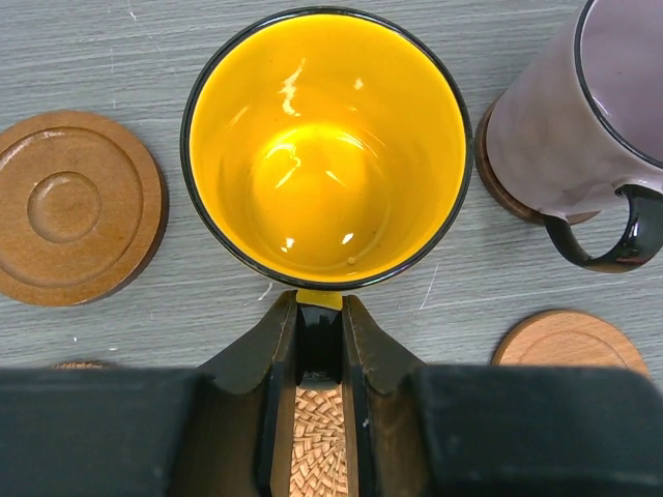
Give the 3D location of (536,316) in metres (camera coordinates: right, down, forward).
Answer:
(0.118, 0.035, 0.226)

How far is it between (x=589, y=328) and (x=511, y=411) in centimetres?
23.3

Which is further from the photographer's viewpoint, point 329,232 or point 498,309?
point 498,309

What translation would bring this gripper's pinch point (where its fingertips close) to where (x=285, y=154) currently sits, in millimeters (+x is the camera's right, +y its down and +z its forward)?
(-14, -57, 13)

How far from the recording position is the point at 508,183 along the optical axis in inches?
8.65

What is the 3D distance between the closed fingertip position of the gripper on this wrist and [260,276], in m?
0.09

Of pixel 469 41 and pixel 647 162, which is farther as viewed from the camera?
pixel 469 41

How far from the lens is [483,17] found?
0.837 ft

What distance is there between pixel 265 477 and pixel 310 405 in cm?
15.1

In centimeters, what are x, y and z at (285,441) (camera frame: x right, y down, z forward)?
(-0.8, 3.9, 8.3)

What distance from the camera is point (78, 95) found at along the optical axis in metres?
0.24

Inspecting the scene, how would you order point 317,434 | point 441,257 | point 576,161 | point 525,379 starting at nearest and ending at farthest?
point 525,379 < point 576,161 < point 317,434 < point 441,257

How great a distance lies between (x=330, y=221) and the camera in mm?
164

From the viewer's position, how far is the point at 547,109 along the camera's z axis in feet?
0.55

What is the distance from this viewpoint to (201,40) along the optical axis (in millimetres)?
246

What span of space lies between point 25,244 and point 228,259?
0.11 metres

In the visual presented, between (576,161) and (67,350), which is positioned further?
(67,350)

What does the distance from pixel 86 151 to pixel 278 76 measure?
5.71 inches

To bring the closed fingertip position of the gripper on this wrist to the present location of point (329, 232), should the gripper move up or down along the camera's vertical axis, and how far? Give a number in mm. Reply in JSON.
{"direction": "up", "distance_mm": 26}

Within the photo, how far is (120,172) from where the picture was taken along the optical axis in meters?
0.22

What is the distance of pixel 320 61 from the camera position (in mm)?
140

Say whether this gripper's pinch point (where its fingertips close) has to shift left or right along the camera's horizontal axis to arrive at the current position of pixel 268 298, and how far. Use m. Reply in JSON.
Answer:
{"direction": "left", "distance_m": 0.030}

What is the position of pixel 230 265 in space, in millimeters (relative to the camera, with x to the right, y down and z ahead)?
(-54, 7, 228)

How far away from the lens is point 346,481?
21.1cm

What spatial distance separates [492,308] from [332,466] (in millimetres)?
123

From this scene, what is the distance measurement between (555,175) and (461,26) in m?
0.13

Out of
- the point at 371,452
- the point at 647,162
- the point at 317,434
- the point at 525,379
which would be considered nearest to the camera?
the point at 525,379
